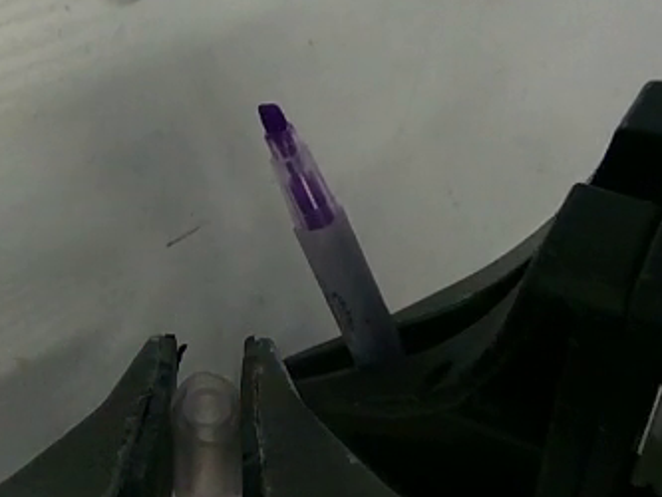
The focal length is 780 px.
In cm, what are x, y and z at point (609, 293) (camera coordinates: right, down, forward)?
(3.3, 0.5, 9.6)

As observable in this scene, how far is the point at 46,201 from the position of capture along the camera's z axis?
169 mm

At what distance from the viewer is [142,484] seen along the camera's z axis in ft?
0.27

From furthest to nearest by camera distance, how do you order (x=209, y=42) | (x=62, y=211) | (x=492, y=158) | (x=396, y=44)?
(x=492, y=158)
(x=396, y=44)
(x=209, y=42)
(x=62, y=211)

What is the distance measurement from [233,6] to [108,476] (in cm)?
14.5

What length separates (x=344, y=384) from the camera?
160 mm

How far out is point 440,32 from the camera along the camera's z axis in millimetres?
247

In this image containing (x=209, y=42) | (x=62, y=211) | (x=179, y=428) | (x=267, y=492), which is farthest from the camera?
(x=209, y=42)

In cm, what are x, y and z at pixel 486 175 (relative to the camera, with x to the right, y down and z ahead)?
(5.1, -2.4, 26.2)

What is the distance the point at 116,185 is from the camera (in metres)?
0.18

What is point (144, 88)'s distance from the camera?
183mm

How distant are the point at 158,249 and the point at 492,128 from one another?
129mm

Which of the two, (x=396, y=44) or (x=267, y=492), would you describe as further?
(x=396, y=44)

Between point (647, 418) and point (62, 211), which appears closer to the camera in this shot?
point (647, 418)

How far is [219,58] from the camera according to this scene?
196 mm

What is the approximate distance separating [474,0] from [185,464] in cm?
19.1

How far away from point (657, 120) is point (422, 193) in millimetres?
121

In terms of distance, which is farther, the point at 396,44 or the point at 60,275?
the point at 396,44

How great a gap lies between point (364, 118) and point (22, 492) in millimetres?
168

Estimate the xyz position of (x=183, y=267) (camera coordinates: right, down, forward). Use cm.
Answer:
(-3.7, 0.5, 19.1)

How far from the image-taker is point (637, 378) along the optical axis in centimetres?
9.6

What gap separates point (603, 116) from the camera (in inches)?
11.96
